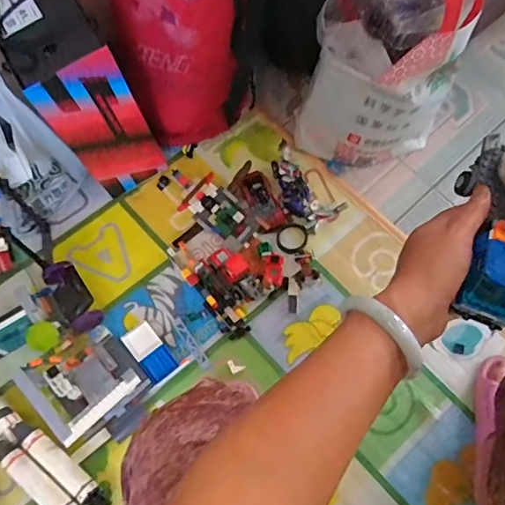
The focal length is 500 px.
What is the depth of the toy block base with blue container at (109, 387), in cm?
76.3
